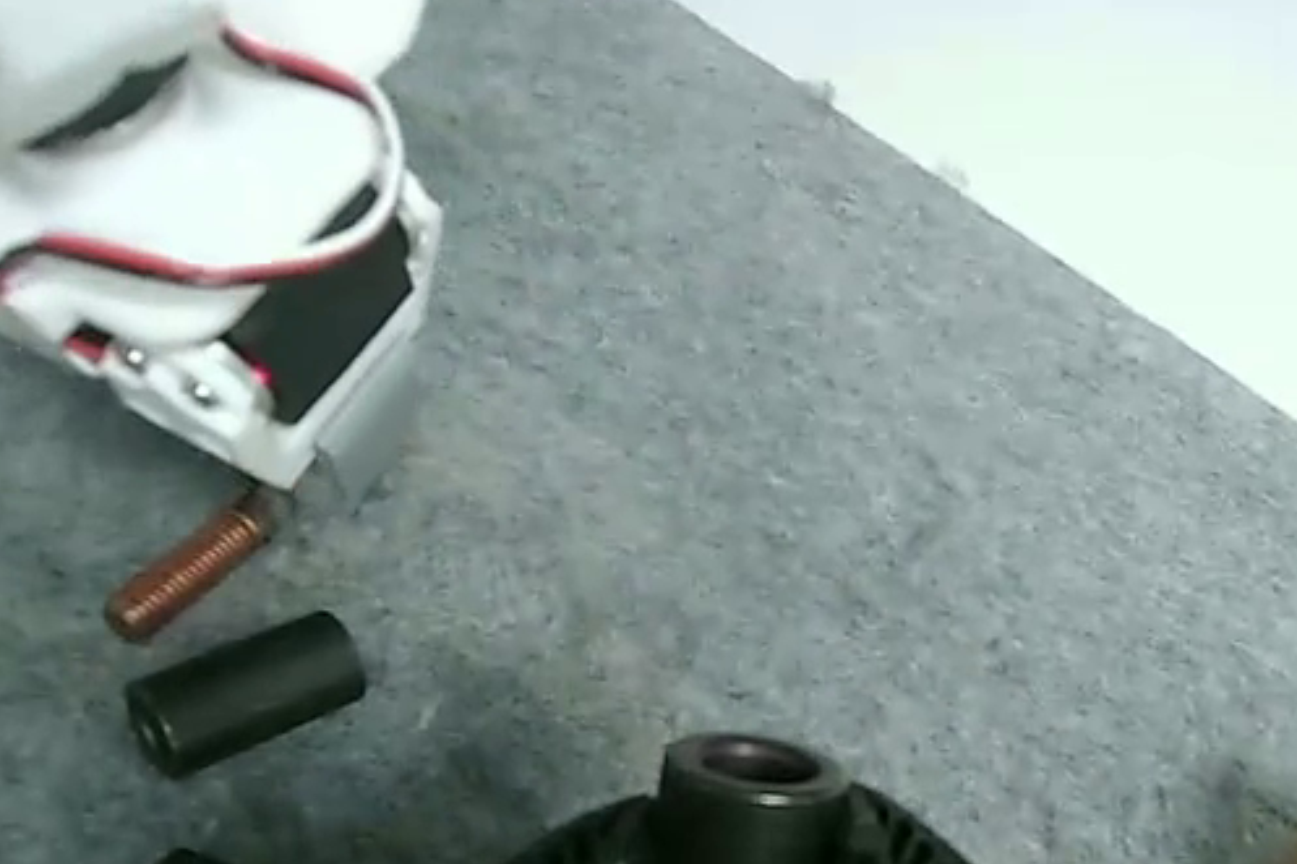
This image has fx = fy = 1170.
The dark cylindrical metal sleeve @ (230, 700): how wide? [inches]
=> 0.7
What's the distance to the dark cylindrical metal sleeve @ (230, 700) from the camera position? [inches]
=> 7.4
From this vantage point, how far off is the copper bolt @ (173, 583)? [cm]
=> 20.2
